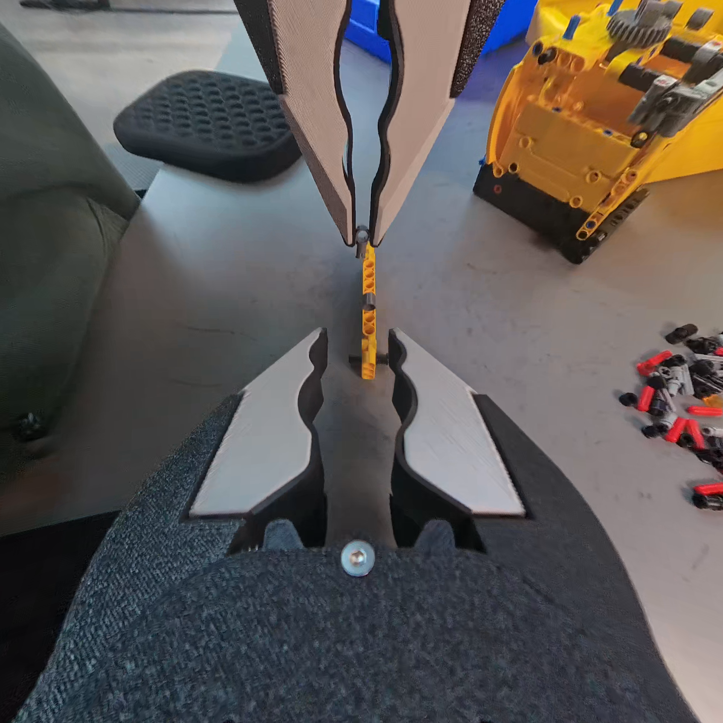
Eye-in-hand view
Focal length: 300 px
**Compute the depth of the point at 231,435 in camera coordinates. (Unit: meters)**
Around 0.079 m.

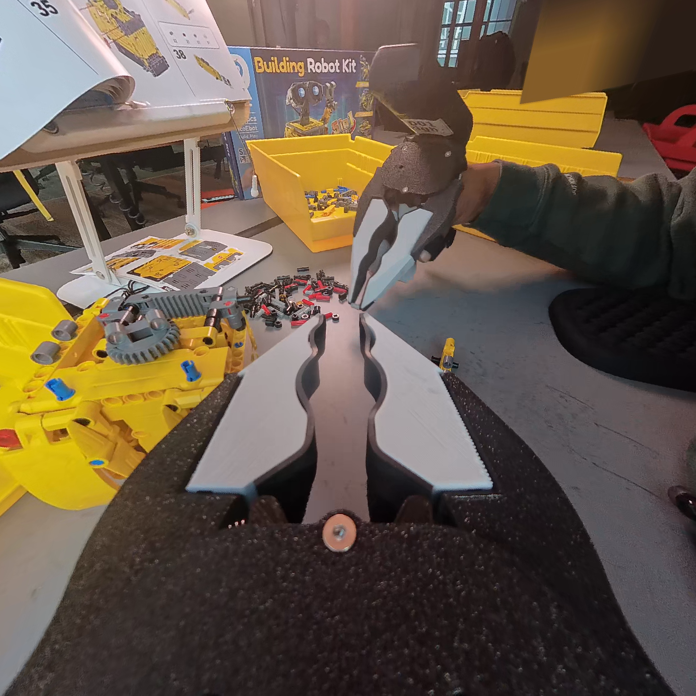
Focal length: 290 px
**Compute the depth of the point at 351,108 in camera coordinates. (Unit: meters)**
Around 0.600 m.

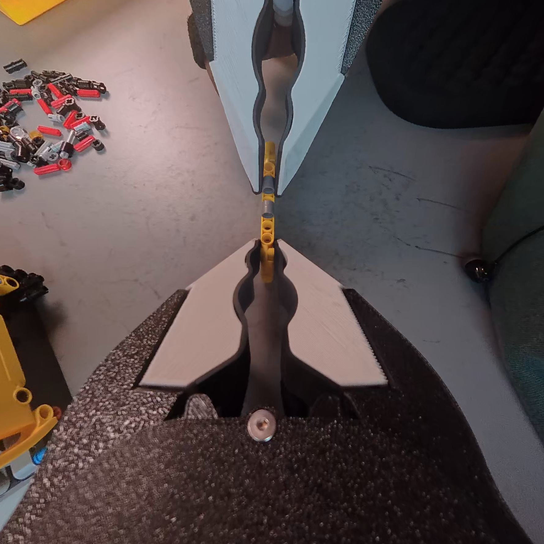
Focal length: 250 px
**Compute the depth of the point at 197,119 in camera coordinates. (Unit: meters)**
Around 0.192 m.

